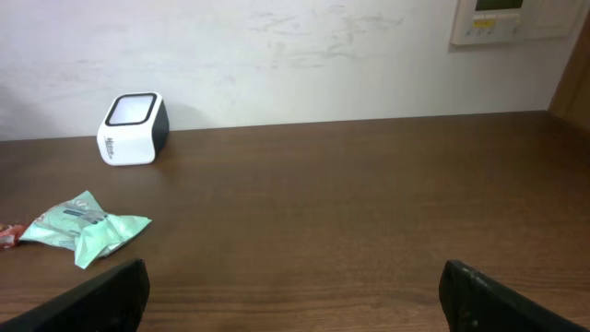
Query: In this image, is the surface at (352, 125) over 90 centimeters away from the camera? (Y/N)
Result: N
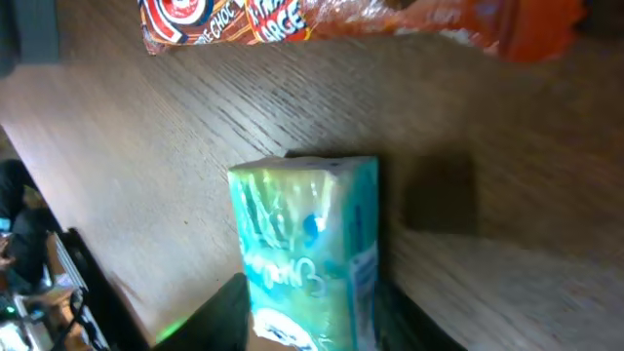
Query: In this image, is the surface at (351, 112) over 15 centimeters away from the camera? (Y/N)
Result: N
